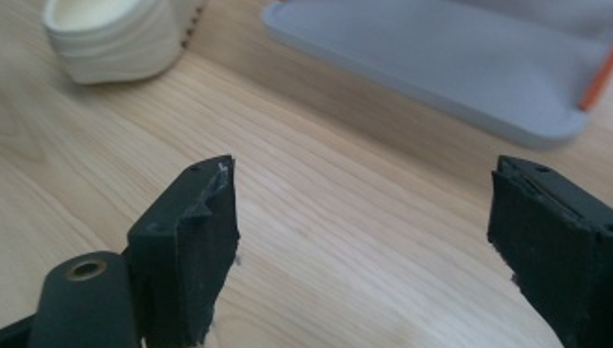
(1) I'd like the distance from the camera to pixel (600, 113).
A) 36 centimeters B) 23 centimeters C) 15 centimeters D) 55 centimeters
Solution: B
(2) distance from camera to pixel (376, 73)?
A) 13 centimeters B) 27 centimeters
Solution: B
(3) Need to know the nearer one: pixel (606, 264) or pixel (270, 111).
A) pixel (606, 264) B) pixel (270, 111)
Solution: A
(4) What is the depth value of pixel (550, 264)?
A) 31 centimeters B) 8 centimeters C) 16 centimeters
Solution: B
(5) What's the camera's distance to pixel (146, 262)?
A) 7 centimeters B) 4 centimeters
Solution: A
